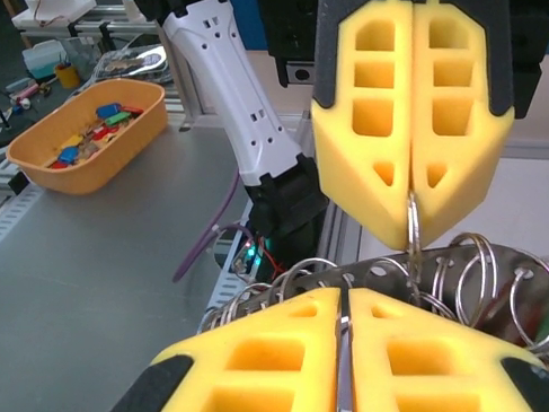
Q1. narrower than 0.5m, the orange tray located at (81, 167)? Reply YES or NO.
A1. YES

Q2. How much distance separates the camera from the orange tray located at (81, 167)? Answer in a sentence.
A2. The orange tray located at (81, 167) is at a depth of 0.645m.

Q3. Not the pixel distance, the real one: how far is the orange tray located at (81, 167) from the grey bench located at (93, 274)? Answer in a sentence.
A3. A straight line from the orange tray located at (81, 167) to the grey bench located at (93, 274) would be 0.166m long.

